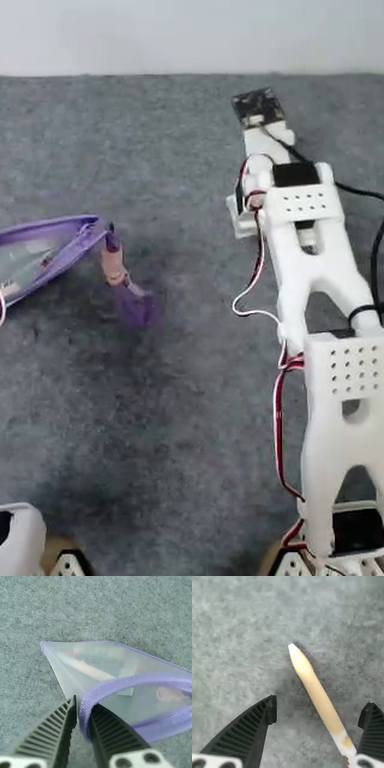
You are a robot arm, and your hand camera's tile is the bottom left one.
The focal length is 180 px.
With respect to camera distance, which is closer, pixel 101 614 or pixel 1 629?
pixel 1 629

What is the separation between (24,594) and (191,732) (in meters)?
0.381

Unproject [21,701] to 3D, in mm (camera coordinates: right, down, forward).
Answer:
(-114, 45, 274)

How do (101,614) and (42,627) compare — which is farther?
(101,614)

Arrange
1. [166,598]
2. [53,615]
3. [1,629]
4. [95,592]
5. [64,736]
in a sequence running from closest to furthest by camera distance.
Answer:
1. [64,736]
2. [1,629]
3. [53,615]
4. [95,592]
5. [166,598]

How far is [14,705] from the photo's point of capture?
0.271 m

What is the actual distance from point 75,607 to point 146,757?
0.935 ft

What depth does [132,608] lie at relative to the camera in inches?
13.37

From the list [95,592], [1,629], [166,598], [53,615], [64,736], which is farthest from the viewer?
[166,598]

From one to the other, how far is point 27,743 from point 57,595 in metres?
0.280

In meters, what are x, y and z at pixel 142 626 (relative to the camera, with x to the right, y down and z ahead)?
(0.087, -0.086, 0.341)

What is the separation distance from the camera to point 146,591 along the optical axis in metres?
0.352

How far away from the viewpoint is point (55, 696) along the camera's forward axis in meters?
0.287

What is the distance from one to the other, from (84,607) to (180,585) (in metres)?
0.208

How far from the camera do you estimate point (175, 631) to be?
0.357m

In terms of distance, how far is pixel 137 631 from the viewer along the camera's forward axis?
337 millimetres

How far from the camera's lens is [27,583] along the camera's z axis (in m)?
0.297

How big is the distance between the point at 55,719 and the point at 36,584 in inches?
10.75

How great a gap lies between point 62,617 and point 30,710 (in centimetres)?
16.1

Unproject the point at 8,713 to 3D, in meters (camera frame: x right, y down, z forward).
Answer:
(-0.130, 0.061, 0.267)

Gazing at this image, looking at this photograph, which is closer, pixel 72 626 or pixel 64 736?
pixel 64 736

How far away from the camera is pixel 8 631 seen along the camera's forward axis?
11.05 inches

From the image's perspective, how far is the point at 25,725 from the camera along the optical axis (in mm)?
271
